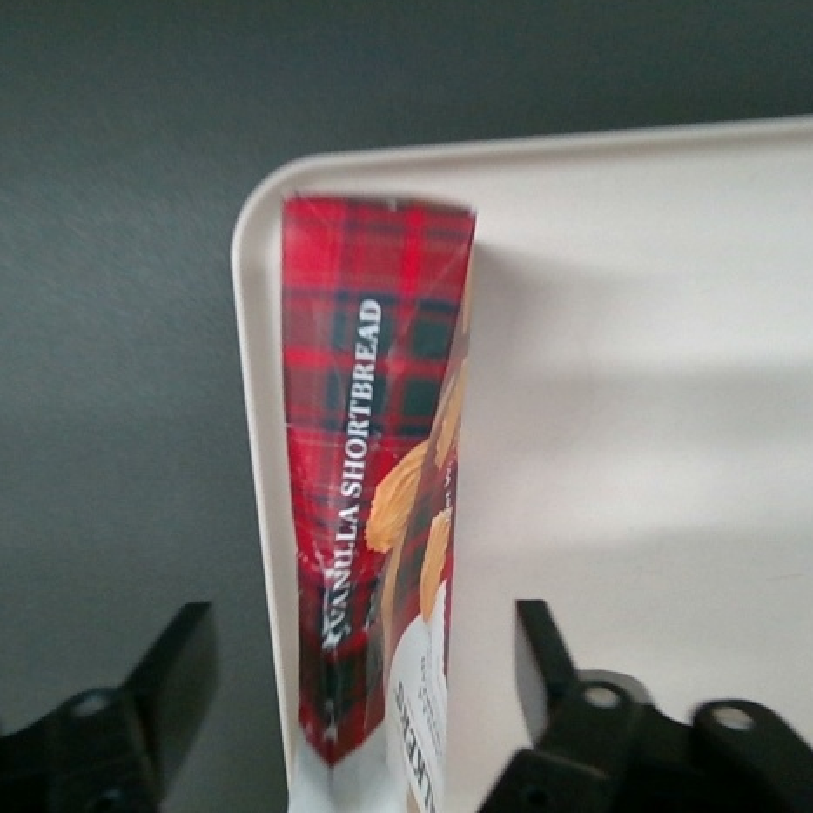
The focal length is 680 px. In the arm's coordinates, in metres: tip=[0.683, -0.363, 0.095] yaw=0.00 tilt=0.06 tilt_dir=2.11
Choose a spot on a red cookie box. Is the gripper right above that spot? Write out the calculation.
Red cookie box: at (371, 483)
Going straight down, the gripper lands at: (359, 620)
Error right in the picture: about 0.005 m
Error up in the picture: about 0.039 m
Picture right, in the arm's axes = (cos(yaw), sin(yaw)) = (cos(0.00), sin(0.00)) = (1.000, 0.000)
Picture up, in the arm's axes = (-sin(yaw), cos(yaw)) = (0.000, 1.000)
Move = error right * picture right + error up * picture up = 0.005 * (1.000, 0.000) + 0.039 * (0.000, 1.000) = (0.005, 0.039) m
New position = tip + move = (0.683, -0.363) + (0.005, 0.039) = (0.688, -0.324) m
Length of the move = sqrt(0.005^2 + 0.039^2) = 0.039 m
Lined up (within 0.02 m)? 0.039 >= 0.02, so no
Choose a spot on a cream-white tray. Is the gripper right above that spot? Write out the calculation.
Cream-white tray: at (718, 415)
Going straight down, the gripper lands at: (359, 620)
Error right in the picture: about 0.120 m
Error up in the picture: about 0.039 m
Picture right, in the arm's axes = (cos(yaw), sin(yaw)) = (cos(0.00), sin(0.00)) = (1.000, 0.000)
Picture up, in the arm's axes = (-sin(yaw), cos(yaw)) = (0.000, 1.000)
Move = error right * picture right + error up * picture up = 0.120 * (1.000, 0.000) + 0.039 * (0.000, 1.000) = (0.120, 0.039) m
New position = tip + move = (0.683, -0.363) + (0.120, 0.039) = (0.803, -0.324) m
Length of the move = sqrt(0.120^2 + 0.039^2) = 0.126 m
Lined up (within 0.02 m)? 0.126 >= 0.02, so no
